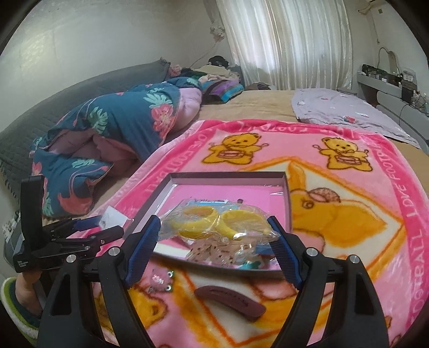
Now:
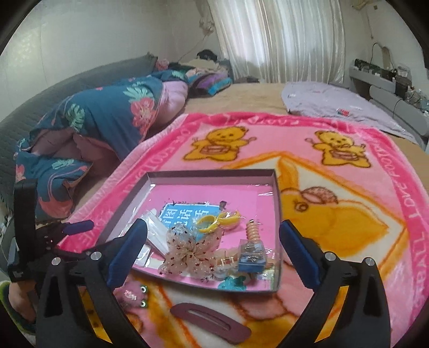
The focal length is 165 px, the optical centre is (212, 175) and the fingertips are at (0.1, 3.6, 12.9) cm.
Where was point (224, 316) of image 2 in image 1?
[243, 296]
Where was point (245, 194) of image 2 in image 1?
[259, 193]
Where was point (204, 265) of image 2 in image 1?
[226, 256]
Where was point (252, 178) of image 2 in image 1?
[265, 179]
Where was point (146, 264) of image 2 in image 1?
[174, 254]
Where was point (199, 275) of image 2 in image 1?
[221, 260]
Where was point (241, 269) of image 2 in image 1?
[258, 252]
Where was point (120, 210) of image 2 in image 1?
[145, 207]
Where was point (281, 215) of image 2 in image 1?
[290, 211]
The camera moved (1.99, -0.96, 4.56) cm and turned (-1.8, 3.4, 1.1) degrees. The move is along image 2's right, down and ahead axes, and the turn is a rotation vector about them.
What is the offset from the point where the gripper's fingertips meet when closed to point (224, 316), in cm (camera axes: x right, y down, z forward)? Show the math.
Same point in image 1: (243, 296)
Lens distortion: too large to triangulate
Estimated depth ≈ 14.5 cm
Right of the camera ≈ 1.5 cm
Down from the camera ≈ 17.2 cm
From the fingertips = (right, down, depth) − fingertips = (1.5, 17.2, 14.5) − (0.1, 3.6, 12.9) = (1.4, 13.6, 1.6) cm
Between the fingers? no
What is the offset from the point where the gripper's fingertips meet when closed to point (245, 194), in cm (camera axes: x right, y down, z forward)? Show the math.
Same point in image 1: (259, 193)
Lens distortion: small
With the camera's turn undone = (259, 193) rotated by (1.8, -3.4, -1.1) degrees = (249, 187)
Shift in y = 187 − 194 = -7 px, too small to triangulate
Estimated depth ≈ 31.9 cm
Right of the camera = (x − centre x) × depth ÷ focal length = (245 − 212) × 31.9 ÷ 165 = 6.4 cm
Down from the camera = (y − centre y) × depth ÷ focal length = (194 − 175) × 31.9 ÷ 165 = 3.7 cm
From the fingertips = (right, down, depth) − fingertips = (6.4, 3.7, 31.9) − (0.1, 3.6, 12.9) = (6.3, 0.1, 19.0) cm
Between the fingers? no
